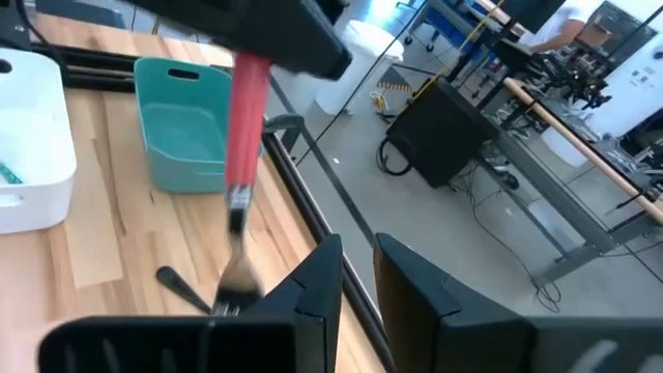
the spot at 420,163 camera range:
246.1 cm
depth order the spot at 33,27 vs the spot at 148,259 - farther:
the spot at 33,27
the spot at 167,210 distance to camera:
42.4 cm
the spot at 380,166 distance from lens:
236.3 cm
